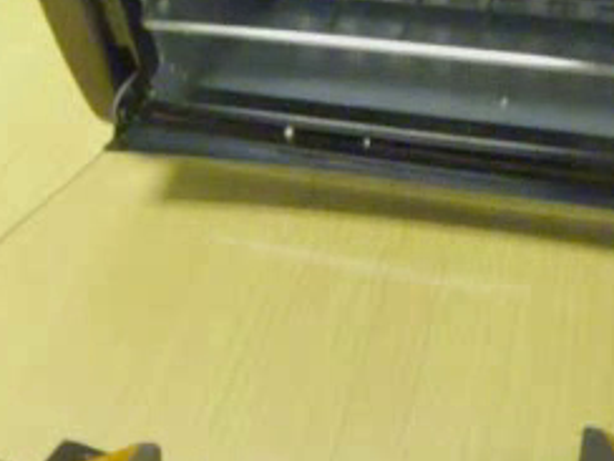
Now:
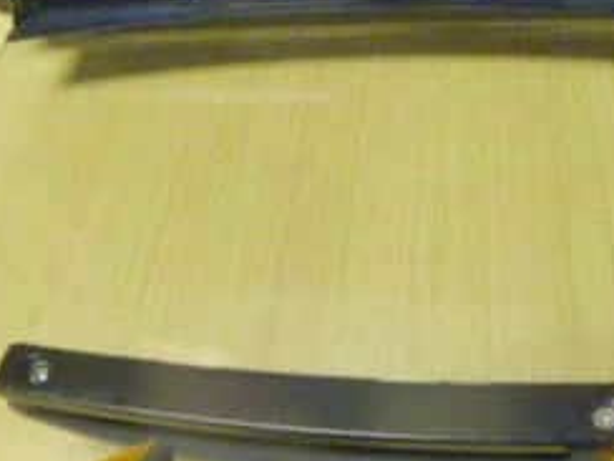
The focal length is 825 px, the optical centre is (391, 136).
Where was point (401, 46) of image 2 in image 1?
[487, 217]
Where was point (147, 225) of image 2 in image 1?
[217, 365]
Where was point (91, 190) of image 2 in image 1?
[168, 318]
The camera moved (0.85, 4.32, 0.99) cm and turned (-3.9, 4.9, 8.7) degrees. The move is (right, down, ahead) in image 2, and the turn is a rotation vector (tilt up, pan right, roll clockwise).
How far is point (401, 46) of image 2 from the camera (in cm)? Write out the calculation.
Match in image 1: (487, 217)
Lens distortion: too large to triangulate
Depth ≈ 27.2 cm
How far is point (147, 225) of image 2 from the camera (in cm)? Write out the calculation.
Match in image 1: (217, 365)
Lens distortion: too large to triangulate
Depth ≈ 22.9 cm
